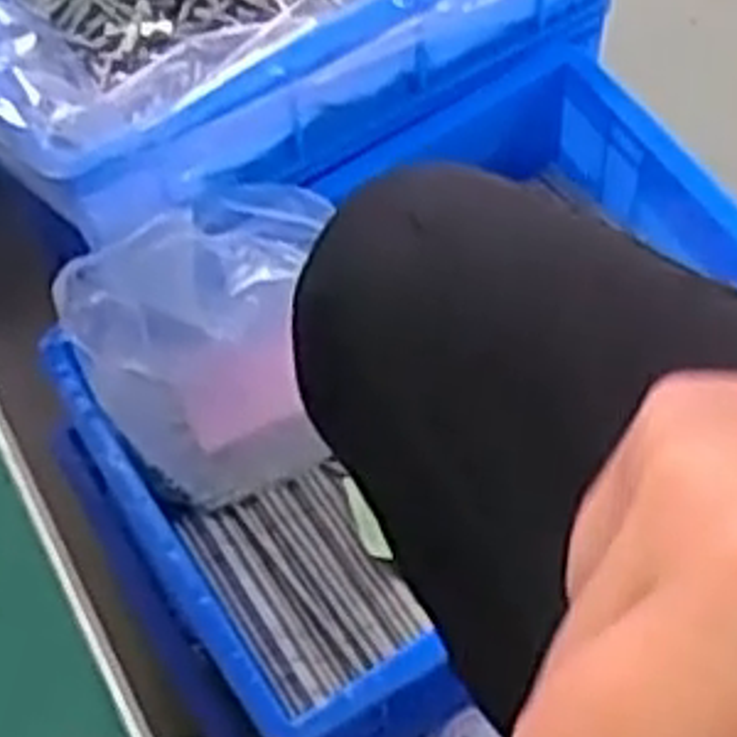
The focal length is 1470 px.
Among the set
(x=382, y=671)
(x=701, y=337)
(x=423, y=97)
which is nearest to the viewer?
(x=701, y=337)

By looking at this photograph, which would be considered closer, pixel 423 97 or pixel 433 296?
pixel 433 296

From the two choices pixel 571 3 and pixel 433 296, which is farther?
pixel 571 3

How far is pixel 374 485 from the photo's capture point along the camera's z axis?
59.3 centimetres

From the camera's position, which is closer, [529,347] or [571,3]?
[529,347]

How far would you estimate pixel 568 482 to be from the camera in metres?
0.570

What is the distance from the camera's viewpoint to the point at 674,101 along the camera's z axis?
1.711 metres

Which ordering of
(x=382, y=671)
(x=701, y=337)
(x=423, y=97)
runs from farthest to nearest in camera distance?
(x=423, y=97)
(x=382, y=671)
(x=701, y=337)

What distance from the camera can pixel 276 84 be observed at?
2.743 feet

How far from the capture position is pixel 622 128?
933mm

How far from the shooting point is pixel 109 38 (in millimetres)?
949

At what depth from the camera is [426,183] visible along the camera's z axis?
55.5 centimetres

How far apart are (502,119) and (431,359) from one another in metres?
0.421

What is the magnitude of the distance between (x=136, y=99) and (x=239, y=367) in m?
0.189

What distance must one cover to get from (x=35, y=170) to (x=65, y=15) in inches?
7.89

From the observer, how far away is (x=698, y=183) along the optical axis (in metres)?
0.881

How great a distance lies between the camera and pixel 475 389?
55.8 centimetres

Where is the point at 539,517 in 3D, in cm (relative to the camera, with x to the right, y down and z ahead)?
(6.8, 5.9, 58.2)

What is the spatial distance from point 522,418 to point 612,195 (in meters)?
0.440

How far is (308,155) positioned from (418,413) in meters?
0.378

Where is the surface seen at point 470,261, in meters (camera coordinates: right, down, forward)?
(0.038, -0.039, 0.542)

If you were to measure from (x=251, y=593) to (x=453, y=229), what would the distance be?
0.376 meters

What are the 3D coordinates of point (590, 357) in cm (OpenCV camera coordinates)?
(8.3, -0.4, 54.3)
